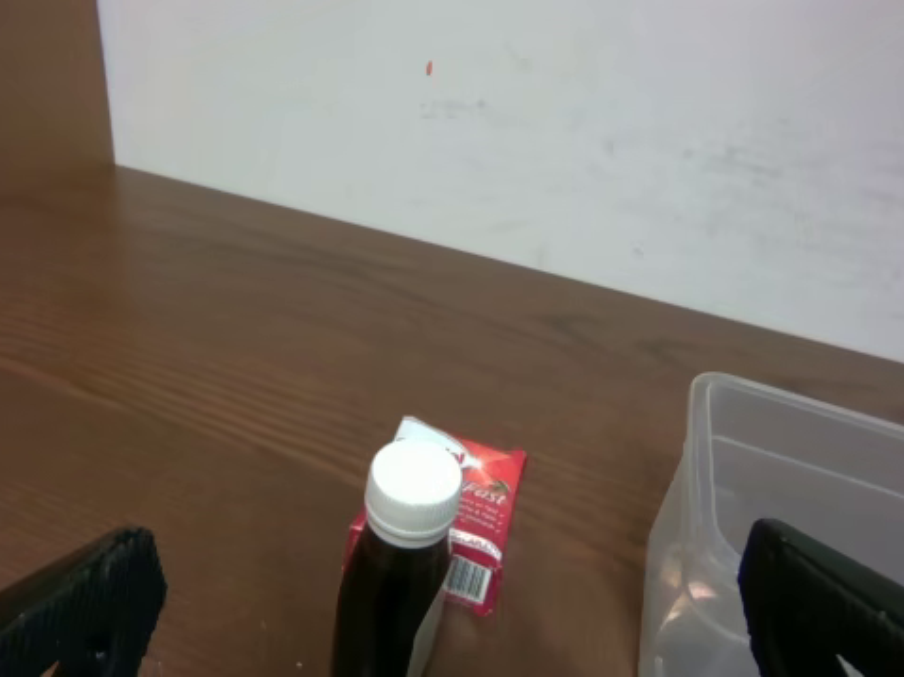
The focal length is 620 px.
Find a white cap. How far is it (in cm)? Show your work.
Location: (414, 489)
Opposite edges: (404, 547), (421, 441)
Apparent size = √((421 − 404)² + (547 − 441)²) = 107 px
Physical size ≈ 3.4 cm
Distance from the camera = focal length × physical size / apparent size = 620 × 3.4 / 107 = 19.7 cm
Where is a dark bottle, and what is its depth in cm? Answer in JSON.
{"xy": [391, 585], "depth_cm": 19.4}
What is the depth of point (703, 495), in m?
0.228
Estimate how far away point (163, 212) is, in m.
0.616
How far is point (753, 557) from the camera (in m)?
0.092
